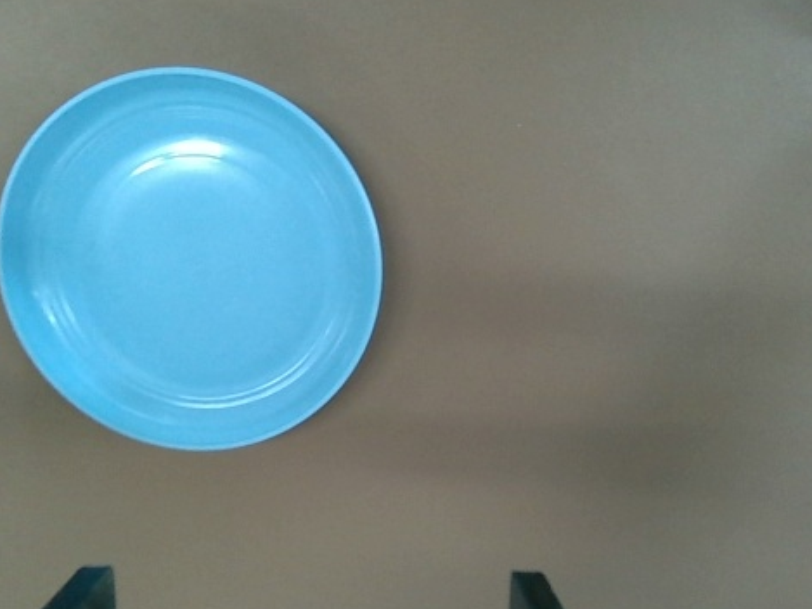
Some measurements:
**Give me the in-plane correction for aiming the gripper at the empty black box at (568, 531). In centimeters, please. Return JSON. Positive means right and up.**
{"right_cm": null, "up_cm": null}

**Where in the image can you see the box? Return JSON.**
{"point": null}

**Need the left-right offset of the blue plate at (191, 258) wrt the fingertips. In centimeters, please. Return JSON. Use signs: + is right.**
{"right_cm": -8.0}

